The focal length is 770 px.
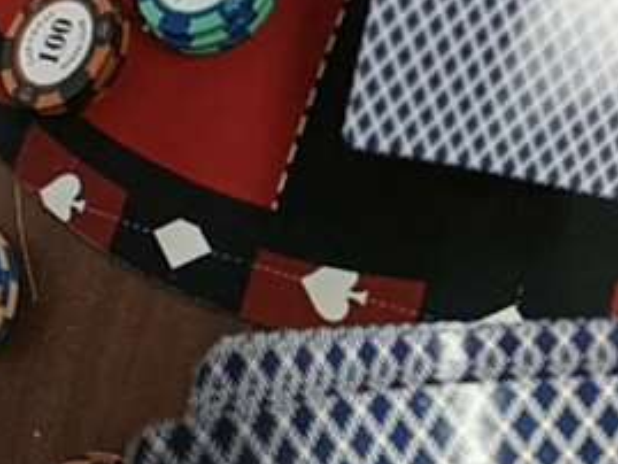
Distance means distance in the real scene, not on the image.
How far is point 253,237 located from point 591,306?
83 mm

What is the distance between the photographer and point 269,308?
188 millimetres

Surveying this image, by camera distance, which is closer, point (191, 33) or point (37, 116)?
point (191, 33)

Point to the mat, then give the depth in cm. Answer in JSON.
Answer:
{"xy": [212, 125], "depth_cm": 20.2}

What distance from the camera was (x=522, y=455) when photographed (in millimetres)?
67

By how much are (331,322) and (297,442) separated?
11.5cm

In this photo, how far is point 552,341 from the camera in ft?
0.245

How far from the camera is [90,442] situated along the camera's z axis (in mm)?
198

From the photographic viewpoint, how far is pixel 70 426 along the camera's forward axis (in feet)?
0.659

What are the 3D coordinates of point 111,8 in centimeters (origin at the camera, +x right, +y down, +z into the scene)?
(-5.7, -6.1, 20.8)

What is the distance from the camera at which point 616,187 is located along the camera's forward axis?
5.18 inches

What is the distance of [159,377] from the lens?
196mm

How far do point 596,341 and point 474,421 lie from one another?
1.7 centimetres

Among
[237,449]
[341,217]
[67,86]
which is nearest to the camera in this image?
[237,449]

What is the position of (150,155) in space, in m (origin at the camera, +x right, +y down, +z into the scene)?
(-0.043, -0.020, 0.206)

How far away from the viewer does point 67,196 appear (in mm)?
212

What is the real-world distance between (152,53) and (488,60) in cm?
11.7

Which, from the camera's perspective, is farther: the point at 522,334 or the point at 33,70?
the point at 33,70
